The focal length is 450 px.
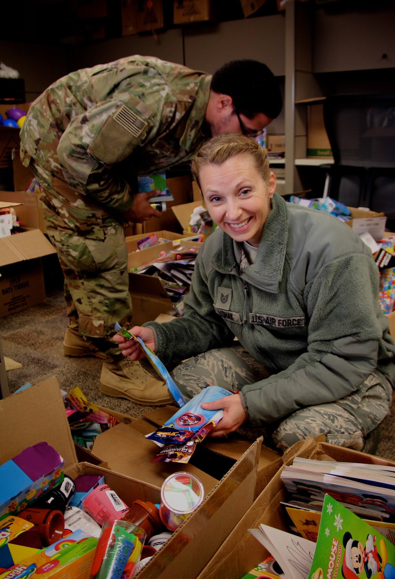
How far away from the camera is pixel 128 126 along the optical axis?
1611mm

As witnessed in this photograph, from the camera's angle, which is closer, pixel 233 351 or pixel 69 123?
pixel 233 351

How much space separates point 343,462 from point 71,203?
4.66 feet

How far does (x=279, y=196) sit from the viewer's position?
1.25 metres

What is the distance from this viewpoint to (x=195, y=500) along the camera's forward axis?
3.01ft

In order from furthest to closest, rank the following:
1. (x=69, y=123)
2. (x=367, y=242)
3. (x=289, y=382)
(x=367, y=242), (x=69, y=123), (x=289, y=382)

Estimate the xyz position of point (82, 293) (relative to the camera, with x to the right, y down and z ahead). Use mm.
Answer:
(-501, 18, 1952)

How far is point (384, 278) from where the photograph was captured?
2.05 m

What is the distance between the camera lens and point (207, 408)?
1.14 m

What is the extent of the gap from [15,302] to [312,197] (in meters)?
2.18

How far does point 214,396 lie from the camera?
121 centimetres

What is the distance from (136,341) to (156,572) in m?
0.76

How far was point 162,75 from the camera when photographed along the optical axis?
1.74m

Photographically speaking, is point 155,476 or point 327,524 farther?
point 155,476

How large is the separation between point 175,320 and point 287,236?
494 mm

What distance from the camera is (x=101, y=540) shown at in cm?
78

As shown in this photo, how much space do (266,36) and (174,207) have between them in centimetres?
157

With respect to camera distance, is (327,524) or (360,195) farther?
(360,195)

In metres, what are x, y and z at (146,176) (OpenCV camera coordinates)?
(-0.23, -0.51, 2.01)

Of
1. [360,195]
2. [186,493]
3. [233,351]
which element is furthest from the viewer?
[360,195]

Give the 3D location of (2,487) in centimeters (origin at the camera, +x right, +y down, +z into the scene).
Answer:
(-40, 40, 92)

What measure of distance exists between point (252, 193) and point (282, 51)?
2.73 meters

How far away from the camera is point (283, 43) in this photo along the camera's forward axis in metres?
3.34
